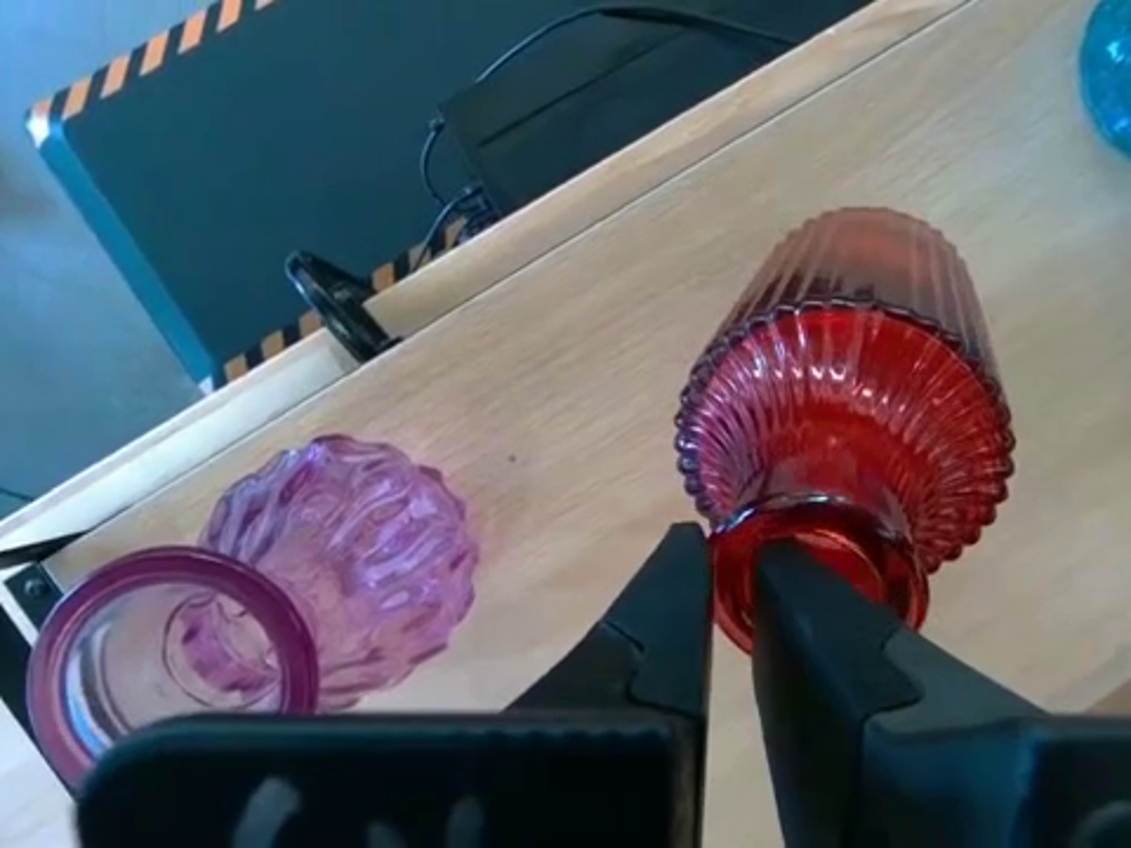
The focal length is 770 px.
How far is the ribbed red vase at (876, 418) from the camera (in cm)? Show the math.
True size ~ 5.1 cm
Endpoints: (679, 467), (1000, 388)
Size in the image = sqrt((1000 - 679)**2 + (467 - 388)**2) = 331 px
Depth = focal length * true size / size in the image = 770 * 5.1 / 331 = 11.9 cm
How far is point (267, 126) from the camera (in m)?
1.112
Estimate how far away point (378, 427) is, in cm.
21.2
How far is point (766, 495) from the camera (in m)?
0.103
